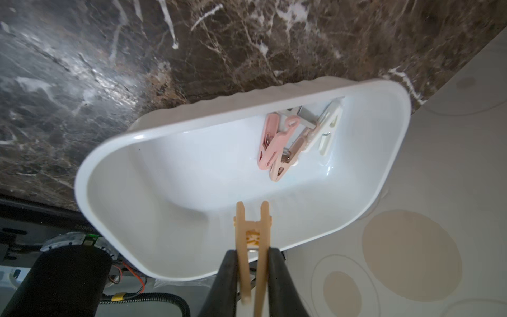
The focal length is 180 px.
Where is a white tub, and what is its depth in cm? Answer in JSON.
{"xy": [162, 182], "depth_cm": 18.5}
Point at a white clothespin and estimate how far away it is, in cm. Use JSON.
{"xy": [324, 130], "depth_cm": 19.1}
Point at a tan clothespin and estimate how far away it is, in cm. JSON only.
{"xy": [252, 231], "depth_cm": 10.1}
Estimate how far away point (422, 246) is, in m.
0.232
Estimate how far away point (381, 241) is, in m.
0.266
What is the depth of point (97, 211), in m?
0.114
